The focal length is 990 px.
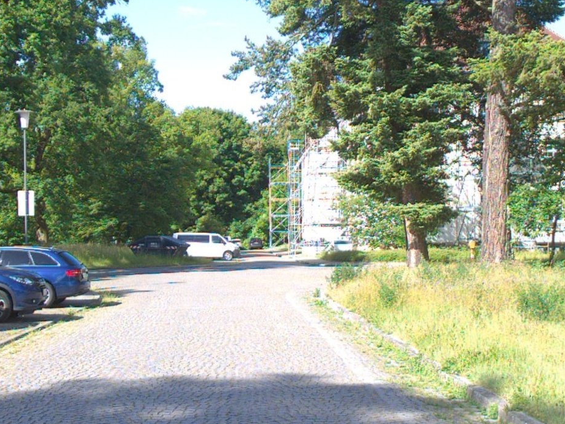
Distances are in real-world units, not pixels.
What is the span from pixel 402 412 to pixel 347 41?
86.5 ft

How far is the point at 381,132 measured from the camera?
31.3m

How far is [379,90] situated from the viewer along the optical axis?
33.3 metres

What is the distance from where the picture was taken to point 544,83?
25.2 metres

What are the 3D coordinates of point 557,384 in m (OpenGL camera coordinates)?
(2.50, -1.49, -9.00)

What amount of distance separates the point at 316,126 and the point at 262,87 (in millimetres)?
3376

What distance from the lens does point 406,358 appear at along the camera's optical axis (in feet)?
44.2

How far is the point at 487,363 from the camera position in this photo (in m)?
10.7

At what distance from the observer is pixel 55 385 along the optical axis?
10.3 metres

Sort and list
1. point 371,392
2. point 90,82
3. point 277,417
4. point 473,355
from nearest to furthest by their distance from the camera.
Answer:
point 277,417 → point 371,392 → point 473,355 → point 90,82

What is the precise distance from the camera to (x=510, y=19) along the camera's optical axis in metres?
31.4

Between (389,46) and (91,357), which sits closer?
(91,357)

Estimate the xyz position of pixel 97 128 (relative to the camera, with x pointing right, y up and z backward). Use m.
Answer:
(-13.79, 5.92, -73.31)

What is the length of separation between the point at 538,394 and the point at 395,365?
4385mm

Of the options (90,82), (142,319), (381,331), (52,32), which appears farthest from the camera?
(90,82)

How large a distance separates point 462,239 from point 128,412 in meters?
60.4

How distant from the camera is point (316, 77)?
32.7 metres

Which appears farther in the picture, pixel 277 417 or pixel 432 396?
pixel 432 396

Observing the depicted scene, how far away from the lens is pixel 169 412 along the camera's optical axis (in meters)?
8.71

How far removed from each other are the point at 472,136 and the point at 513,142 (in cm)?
157

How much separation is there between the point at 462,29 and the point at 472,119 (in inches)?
124

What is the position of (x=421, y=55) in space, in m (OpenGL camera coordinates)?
(4.38, 4.70, -31.34)

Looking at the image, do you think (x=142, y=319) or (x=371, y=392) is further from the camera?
(x=142, y=319)
